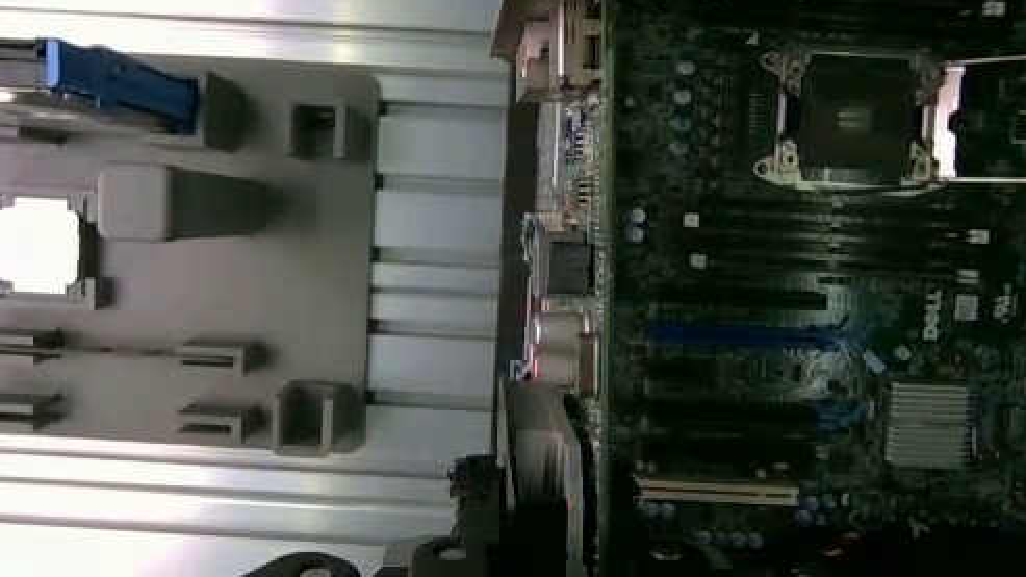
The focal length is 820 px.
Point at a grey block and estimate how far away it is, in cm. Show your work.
Pixel: (321, 415)
Edges: (318, 382), (318, 455)
Size in the image = 455 - 382 = 73 px
Real size ≈ 3.9 cm
Depth = focal length · real size / size in the image = 820 · 3.9 / 73 = 43.8 cm
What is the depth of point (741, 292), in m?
0.43
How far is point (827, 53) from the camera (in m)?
0.42
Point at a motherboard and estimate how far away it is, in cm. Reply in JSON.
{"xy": [843, 151], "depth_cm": 42.4}
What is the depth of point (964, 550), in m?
0.41
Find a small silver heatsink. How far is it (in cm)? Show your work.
Pixel: (927, 411)
Edges: (887, 425), (970, 425)
Size in the image = 970 - 887 = 83 px
Real size ≈ 4.4 cm
Depth = focal length · real size / size in the image = 820 · 4.4 / 83 = 43.5 cm
